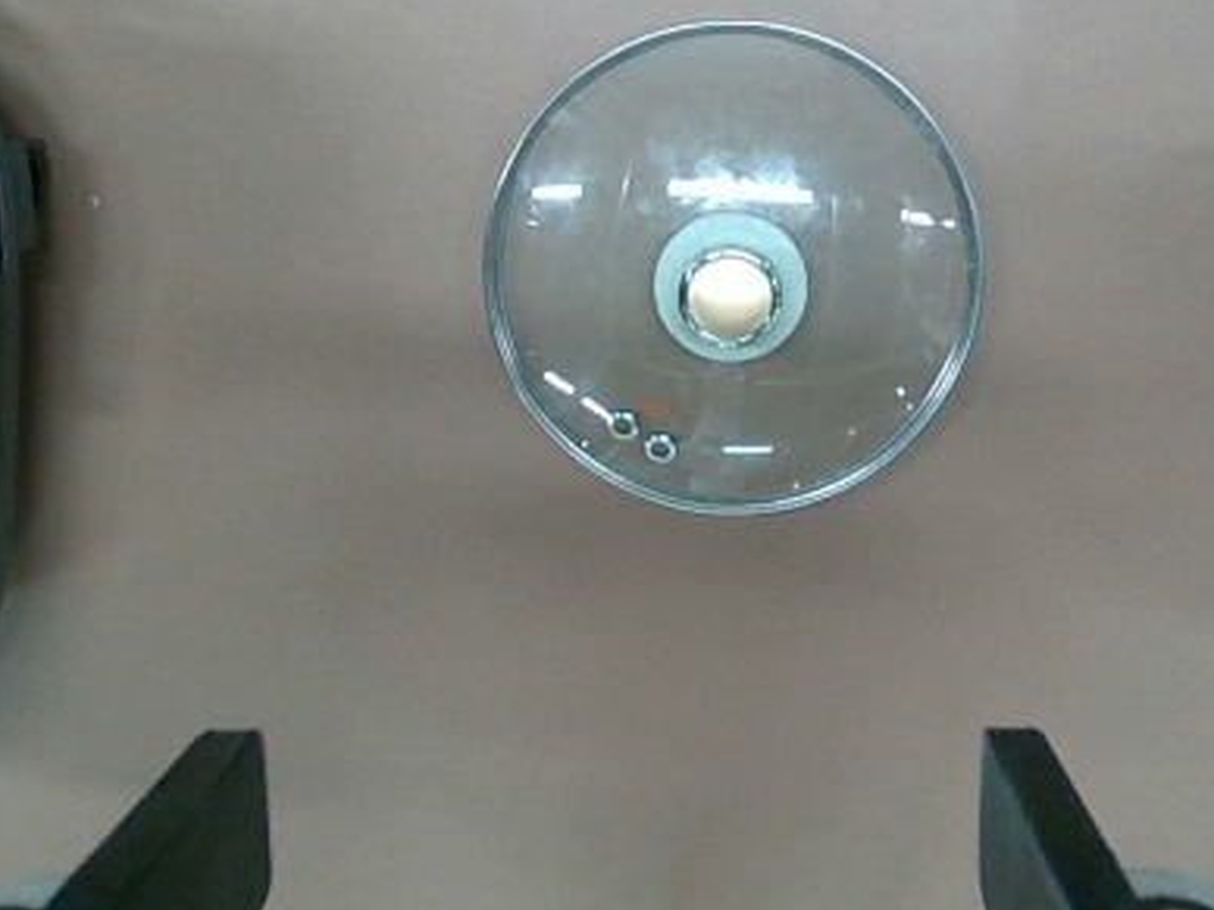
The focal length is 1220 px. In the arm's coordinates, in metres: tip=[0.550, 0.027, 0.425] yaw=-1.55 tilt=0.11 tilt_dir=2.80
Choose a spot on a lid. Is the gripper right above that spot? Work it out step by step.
Lid: at (733, 239)
Going straight down, the gripper lands at: (715, 274)
Gap right in the image ≈ 0.008 m
Gap up in the image ≈ 0.012 m
Image right, in the arm's axes = (cos(yaw), sin(yaw)) = (cos(-1.55), sin(-1.55)) = (0.021, -1.000)
Image up, in the arm's axes = (-sin(yaw), cos(yaw)) = (1.000, 0.021)
Move = gap right × image right + gap up × image up = 0.008 × (0.021, -1.000) + 0.012 × (1.000, 0.021) = (0.012, -0.008) m
New position = tip + move = (0.550, 0.027) + (0.012, -0.008) = (0.562, 0.019) m
Distance to move = √(0.012² + (-0.008)²) = 0.014 m
Lined up (within 0.02 m)? 0.014 < 0.02, so yes
